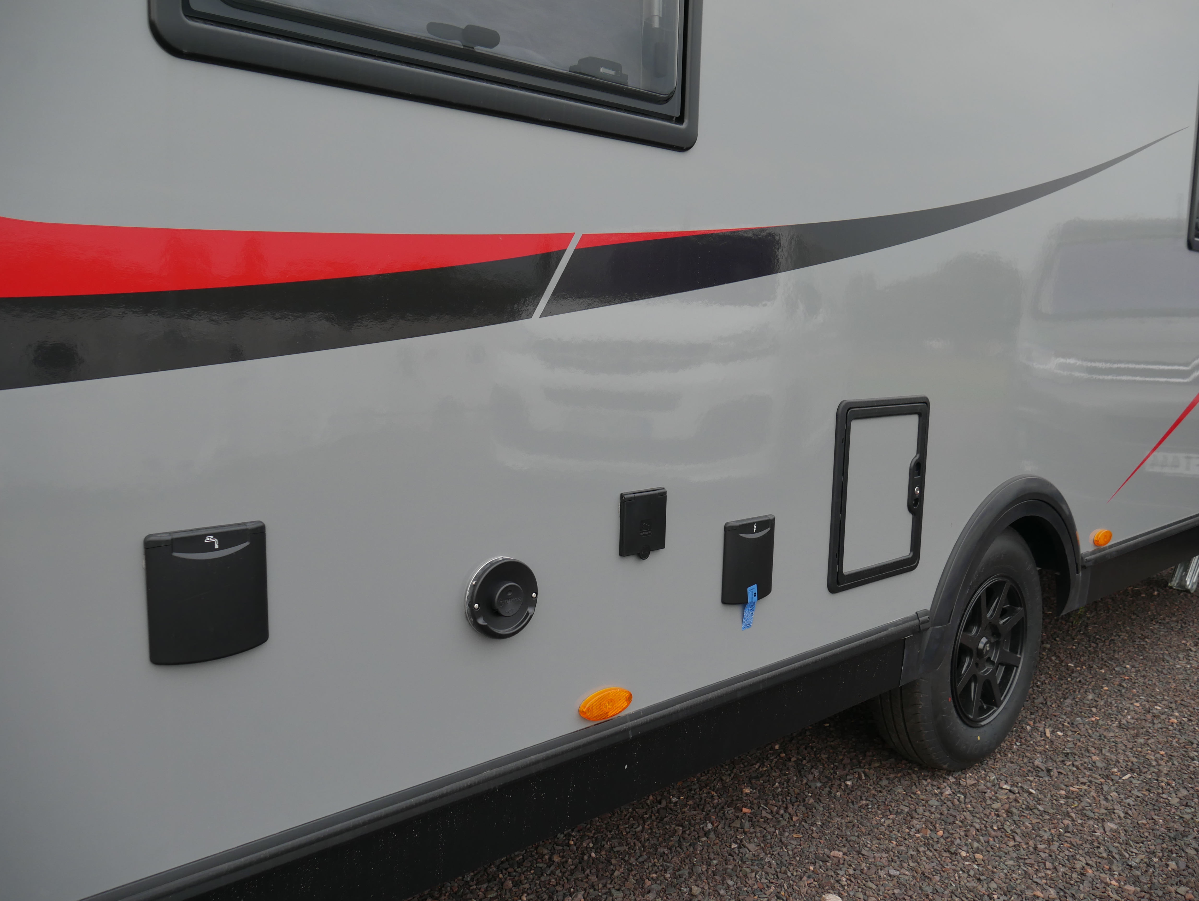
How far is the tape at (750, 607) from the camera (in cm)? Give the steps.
Edge pixels: (754, 584), (746, 629)
Physical span ≈ 7.8 cm
Apparent span = √((754 - 746)² + (629 - 584)²) = 46 px
Focal length ≈ 970 px
Depth = focal length · physical span / apparent span = 970 · 7.8 / 46 = 164.5 cm
